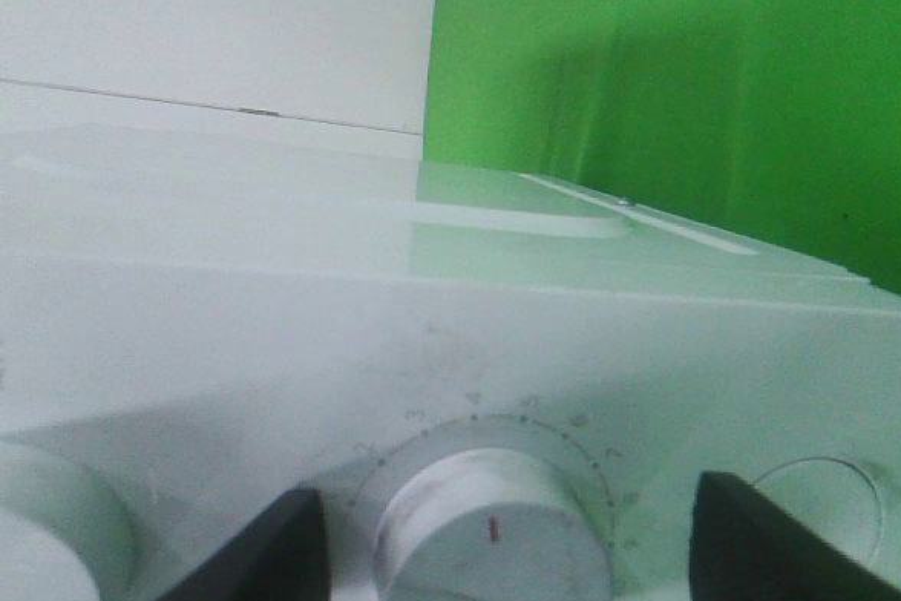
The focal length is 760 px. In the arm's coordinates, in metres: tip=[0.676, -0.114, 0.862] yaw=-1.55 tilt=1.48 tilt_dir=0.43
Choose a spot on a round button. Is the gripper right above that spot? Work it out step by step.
Round button: pixel (828, 506)
Going straight down, the gripper lands at: (492, 537)
Error right in the image ≈ -0.003 m
Error up in the image ≈ 0.018 m
Image right, in the arm's axes = (cos(yaw), sin(yaw)) = (cos(-1.55), sin(-1.55)) = (0.021, -1.000)
Image up, in the arm's axes = (-sin(yaw), cos(yaw)) = (1.000, 0.021)
Move = error right * image right + error up * image up = -0.003 * (0.021, -1.000) + 0.018 * (1.000, 0.021) = (0.018, 0.003) m
Target = tip + move = (0.676, -0.114) + (0.018, 0.003) = (0.694, -0.111) m
Distance to move = sqrt(0.018^2 + 0.003^2) = 0.018 m
Lined up (within 0.02 m)? 0.018 < 0.02, so yes
